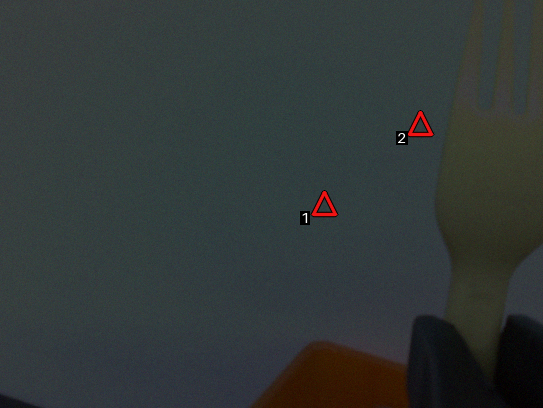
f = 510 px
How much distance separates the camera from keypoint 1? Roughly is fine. ~0.27 metres.
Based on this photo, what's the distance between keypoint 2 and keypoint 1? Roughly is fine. ~0.06 metres.
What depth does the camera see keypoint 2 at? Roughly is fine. ~0.24 metres.
